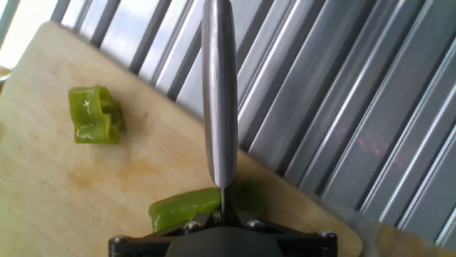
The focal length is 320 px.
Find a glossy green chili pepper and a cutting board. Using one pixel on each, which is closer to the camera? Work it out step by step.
Glossy green chili pepper: pixel (94, 108), depth ≈ 24.8 cm
Cutting board: pixel (80, 189), depth ≈ 27.9 cm
Comparison: 24.8 < 27.9
Closer: glossy green chili pepper
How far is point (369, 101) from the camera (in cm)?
28.5
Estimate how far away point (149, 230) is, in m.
0.281
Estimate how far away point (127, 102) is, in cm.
27.0
